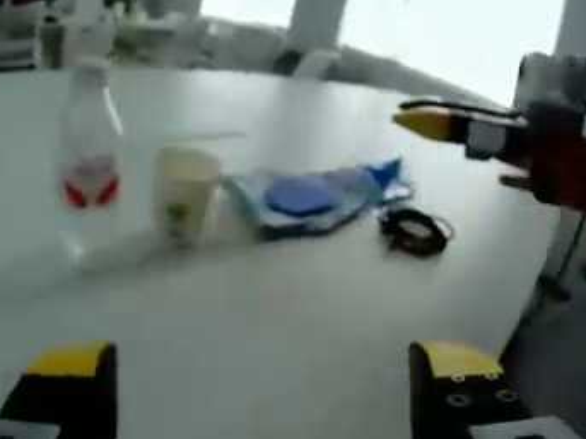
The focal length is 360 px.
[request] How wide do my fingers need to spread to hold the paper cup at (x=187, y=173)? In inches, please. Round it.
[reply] Around 2 inches, I'd say.
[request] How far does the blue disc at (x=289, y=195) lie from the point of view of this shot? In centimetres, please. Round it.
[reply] The depth is 47 centimetres.
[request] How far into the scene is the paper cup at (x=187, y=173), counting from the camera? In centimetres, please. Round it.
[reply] Depth: 35 centimetres.
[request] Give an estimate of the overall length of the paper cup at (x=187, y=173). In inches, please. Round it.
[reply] It's about 4 inches long.
